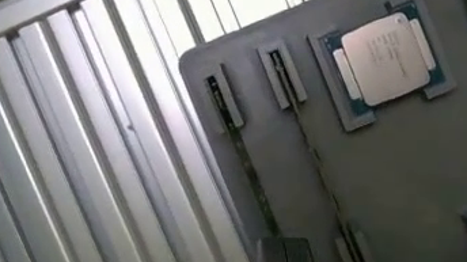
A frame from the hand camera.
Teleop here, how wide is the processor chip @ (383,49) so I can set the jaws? about 3.8 centimetres
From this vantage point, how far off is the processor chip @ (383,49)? about 28.5 centimetres
